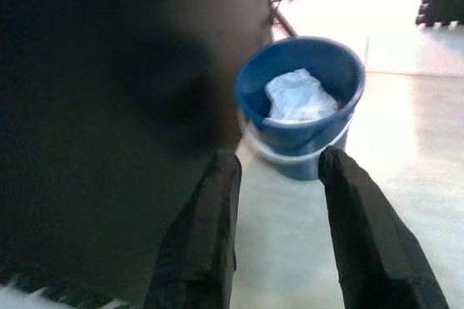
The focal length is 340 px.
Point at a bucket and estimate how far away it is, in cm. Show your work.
Pixel: (300, 106)
Endpoints: (272, 163), (315, 37)
Apparent size = sqrt((315 - 272)^2 + (163 - 37)^2) = 133 px
Actual size ≈ 32.0 cm
Distance = focal length * actual size / apparent size = 340 * 32.0 / 133 = 81.8 cm
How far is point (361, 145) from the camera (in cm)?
90.9
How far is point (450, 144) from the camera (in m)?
0.866
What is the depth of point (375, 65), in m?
1.096
